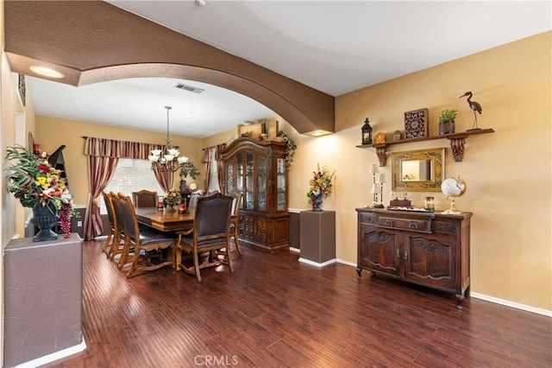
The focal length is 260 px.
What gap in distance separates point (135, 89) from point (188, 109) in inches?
43.5

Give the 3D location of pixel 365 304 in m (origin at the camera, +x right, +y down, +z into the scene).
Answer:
(0.93, 1.25, 2.70)

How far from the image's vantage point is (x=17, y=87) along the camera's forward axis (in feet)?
8.96

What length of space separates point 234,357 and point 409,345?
1.34 metres

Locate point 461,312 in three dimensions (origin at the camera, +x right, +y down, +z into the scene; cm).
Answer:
(183, 126, 255)

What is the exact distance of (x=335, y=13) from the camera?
2.21 meters

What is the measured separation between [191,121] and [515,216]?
5.71 metres

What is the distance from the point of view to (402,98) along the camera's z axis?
11.4ft

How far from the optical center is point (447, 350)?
76.8 inches

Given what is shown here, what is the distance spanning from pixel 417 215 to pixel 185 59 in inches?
115

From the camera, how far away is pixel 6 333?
5.60ft

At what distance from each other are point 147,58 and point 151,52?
72 mm

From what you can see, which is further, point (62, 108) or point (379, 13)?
point (62, 108)

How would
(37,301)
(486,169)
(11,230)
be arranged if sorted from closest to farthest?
(37,301) < (11,230) < (486,169)

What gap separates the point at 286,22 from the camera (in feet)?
7.68

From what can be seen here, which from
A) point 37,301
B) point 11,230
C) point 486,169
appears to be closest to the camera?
point 37,301

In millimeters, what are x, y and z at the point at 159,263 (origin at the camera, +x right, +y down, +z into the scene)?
(-1807, 1234, 4004)

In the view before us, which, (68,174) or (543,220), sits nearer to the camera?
(543,220)

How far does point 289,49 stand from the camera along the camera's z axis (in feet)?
9.20

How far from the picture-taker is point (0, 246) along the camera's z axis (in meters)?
1.59

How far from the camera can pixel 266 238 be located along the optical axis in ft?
15.5

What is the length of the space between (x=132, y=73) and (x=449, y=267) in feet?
12.1

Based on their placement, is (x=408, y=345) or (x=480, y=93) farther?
(x=480, y=93)
